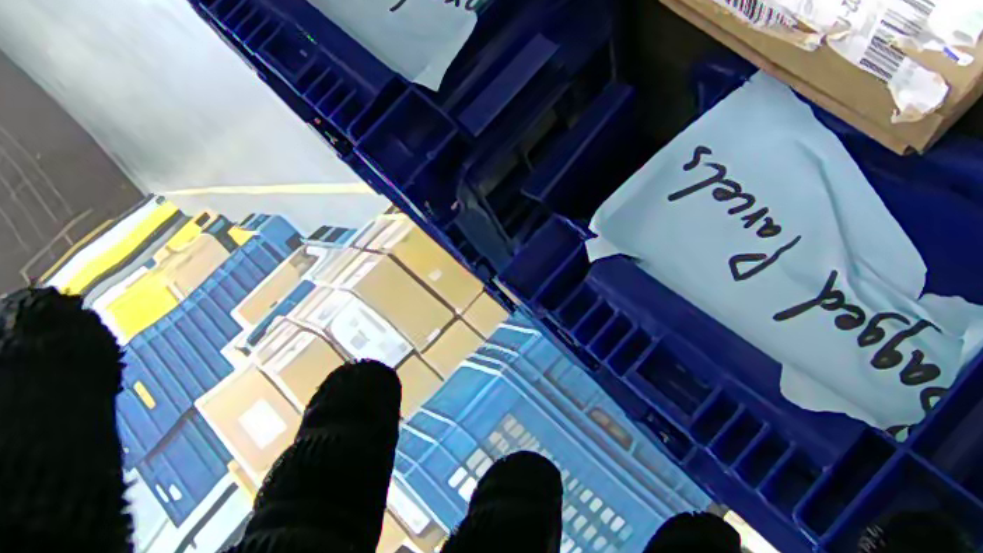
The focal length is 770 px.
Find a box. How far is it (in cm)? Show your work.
Position in the image: (252, 416)
Edges: (224, 443), (286, 398)
Size in the image = sqrt((286 - 224)^2 + (443 - 398)^2) = 77 px
Physical size ≈ 5.9 cm
Distance = focal length * physical size / size in the image = 770 * 5.9 / 77 = 59.0 cm
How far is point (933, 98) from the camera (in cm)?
20.5
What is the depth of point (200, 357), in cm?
63.8
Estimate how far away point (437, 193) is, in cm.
34.6
